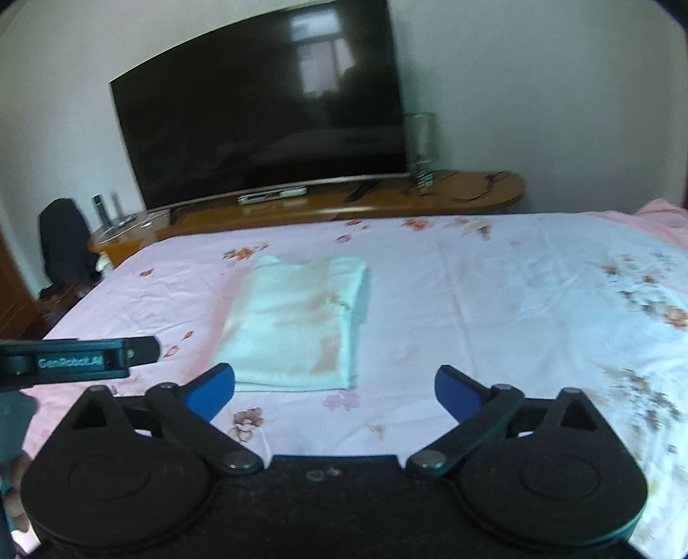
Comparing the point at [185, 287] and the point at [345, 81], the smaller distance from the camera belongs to the point at [185, 287].
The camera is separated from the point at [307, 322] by 42 cm.
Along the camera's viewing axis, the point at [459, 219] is 68 cm out.
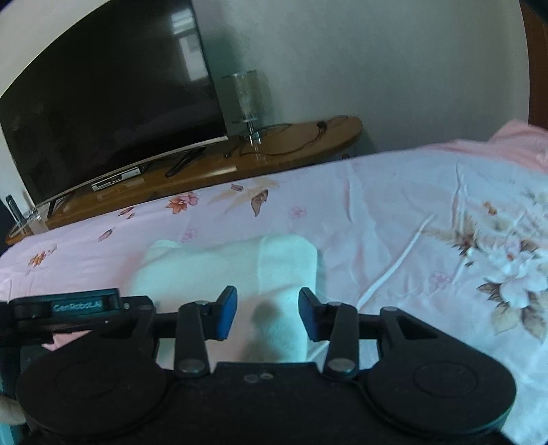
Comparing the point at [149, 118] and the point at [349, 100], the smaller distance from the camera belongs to the point at [149, 118].
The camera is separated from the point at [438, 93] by 87 cm.
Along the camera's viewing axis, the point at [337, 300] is 22 cm out.
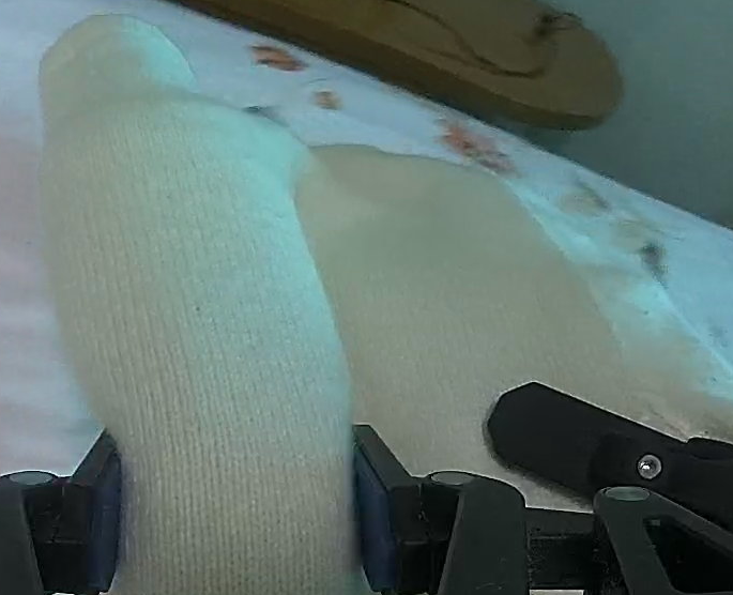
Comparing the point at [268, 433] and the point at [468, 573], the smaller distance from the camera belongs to the point at [468, 573].
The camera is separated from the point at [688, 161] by 151 cm.
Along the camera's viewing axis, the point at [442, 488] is 11 cm out.
